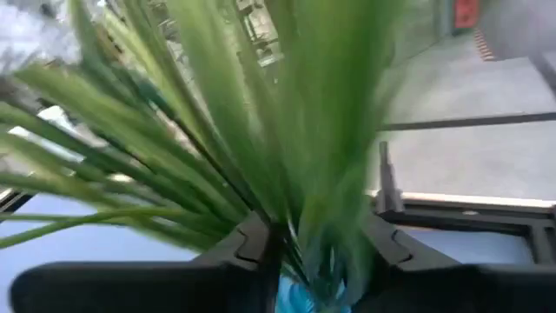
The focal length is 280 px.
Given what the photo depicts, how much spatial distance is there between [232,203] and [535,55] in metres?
2.48

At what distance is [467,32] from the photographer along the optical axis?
2.34 m

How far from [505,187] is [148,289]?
1483mm

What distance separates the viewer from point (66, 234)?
0.47 m

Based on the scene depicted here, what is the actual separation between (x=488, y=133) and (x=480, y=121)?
111 millimetres

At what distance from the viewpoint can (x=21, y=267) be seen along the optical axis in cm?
43.2

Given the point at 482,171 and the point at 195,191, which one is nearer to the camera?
the point at 195,191

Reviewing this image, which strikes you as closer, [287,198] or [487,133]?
[287,198]

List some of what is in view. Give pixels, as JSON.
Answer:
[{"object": "green stems", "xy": [287, 156]}]

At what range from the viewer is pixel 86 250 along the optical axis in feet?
1.34

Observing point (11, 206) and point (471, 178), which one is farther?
point (471, 178)

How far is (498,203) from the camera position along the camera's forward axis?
24.5cm

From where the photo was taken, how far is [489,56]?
197.1 centimetres

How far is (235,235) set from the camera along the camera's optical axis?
7.0 centimetres

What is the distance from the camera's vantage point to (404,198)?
277 mm

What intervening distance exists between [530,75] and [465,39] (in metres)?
0.76

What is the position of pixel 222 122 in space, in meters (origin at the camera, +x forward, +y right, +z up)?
(0.085, -0.018, 0.011)

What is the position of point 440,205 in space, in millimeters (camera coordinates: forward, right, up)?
(264, 150, -45)
